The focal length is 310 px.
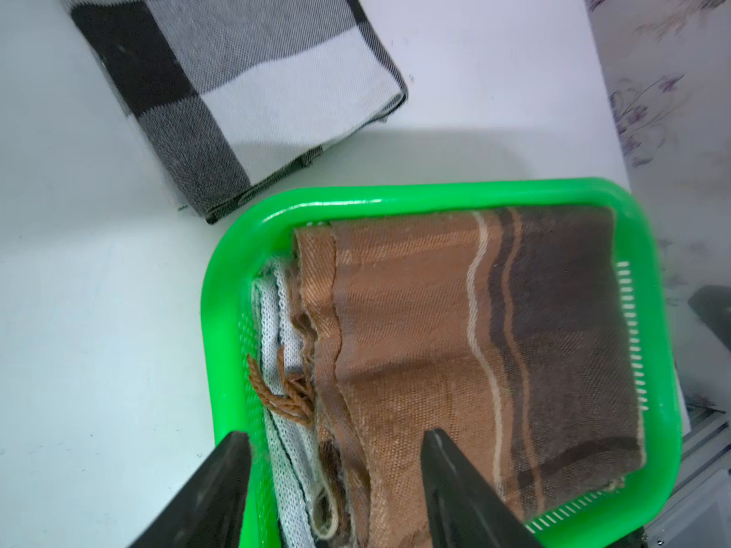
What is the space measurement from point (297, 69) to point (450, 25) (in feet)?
0.661

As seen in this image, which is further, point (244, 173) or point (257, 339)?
point (244, 173)

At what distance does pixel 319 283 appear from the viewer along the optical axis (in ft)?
0.600

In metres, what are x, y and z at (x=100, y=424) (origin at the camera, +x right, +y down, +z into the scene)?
(-0.196, 0.104, 0.211)

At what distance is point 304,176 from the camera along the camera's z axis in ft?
0.913

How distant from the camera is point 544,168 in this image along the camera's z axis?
39.0 centimetres

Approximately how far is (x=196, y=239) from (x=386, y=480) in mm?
214

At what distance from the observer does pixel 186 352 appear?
234 millimetres

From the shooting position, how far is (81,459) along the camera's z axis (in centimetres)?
20.6

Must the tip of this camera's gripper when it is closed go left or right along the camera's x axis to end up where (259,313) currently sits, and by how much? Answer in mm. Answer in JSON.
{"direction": "left", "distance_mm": 63}

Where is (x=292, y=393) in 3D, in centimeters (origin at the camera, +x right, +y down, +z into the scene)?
(-4.8, 7.2, 19.6)

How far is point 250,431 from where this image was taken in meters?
0.180

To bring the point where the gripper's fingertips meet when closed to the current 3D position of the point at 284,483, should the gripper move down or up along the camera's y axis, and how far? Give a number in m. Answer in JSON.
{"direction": "down", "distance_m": 0.081}

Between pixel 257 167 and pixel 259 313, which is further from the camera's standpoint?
pixel 257 167

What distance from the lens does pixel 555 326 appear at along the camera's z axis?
25.6 centimetres

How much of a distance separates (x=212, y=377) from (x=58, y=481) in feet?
0.522

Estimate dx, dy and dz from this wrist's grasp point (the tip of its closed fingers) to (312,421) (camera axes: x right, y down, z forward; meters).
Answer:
(-0.026, 0.039, 0.099)

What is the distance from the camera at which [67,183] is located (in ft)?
0.695

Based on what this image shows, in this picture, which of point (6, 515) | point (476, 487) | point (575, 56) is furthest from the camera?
point (575, 56)

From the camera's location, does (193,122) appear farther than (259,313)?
Yes

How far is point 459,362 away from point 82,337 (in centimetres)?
27.5

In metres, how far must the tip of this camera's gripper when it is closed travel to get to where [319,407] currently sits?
0.098

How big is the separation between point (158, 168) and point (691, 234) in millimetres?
675

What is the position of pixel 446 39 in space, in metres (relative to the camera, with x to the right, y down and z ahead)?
(0.087, -0.243, 0.346)

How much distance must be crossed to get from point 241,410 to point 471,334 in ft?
0.539

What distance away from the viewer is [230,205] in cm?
24.1

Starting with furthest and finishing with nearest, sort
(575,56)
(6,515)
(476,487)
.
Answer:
(575,56)
(6,515)
(476,487)
